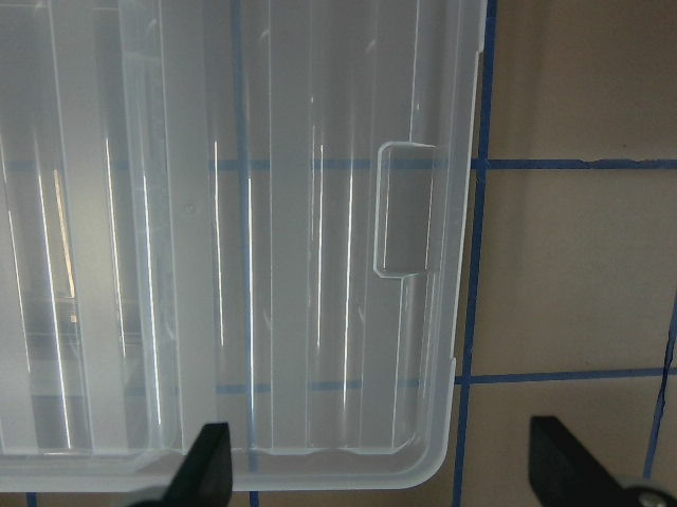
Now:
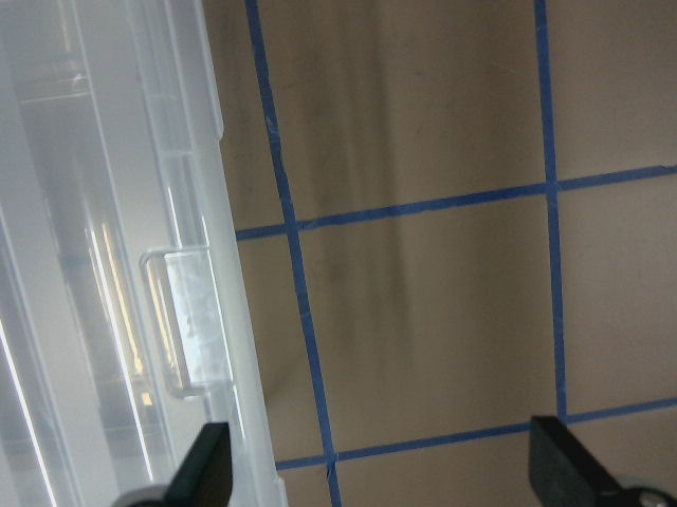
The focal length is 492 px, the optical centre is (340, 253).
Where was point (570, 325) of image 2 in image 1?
[483, 293]
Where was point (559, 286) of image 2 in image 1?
[477, 256]
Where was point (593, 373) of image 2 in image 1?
[498, 339]
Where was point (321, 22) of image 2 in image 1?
out of view
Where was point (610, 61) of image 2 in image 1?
[547, 59]
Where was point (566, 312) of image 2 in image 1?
[481, 280]
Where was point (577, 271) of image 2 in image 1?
[495, 244]
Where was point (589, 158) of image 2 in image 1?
[518, 144]
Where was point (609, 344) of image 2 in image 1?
[515, 315]
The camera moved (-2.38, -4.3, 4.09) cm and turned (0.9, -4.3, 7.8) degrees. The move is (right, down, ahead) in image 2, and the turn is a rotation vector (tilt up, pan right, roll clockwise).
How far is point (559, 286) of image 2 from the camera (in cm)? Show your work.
Match in image 1: (477, 256)
Lens distortion: small
Corrected for the turn = (477, 256) rotated by (-0.9, 4.3, -7.8) degrees = (517, 242)
Shift in y = 242 − 286 = -44 px
Pixels from centre = 242 − 253 = -11 px
Depth = (focal length × move down − pixels from centre × move ahead) / shift = (492 × (-4.3) − (-11) × 4.09) / (-44) = (-2115.6 − (-44.99)) / (-44) = -2070.61 / (-44) = 47.1 cm
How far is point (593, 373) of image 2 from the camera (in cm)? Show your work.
Match in image 1: (498, 339)
Lens distortion: small
Corrected for the turn = (498, 339) rotated by (-0.9, 4.3, -7.8) degrees = (551, 324)
Shift in y = 324 − 373 = -49 px
Pixels from centre = 324 − 253 = 71 px
Depth = (focal length × move down − pixels from centre × move ahead) / shift = (492 × (-4.3) − 71 × 4.09) / (-49) = (-2115.6 − 290.39) / (-49) = -2405.99 / (-49) = 49.1 cm
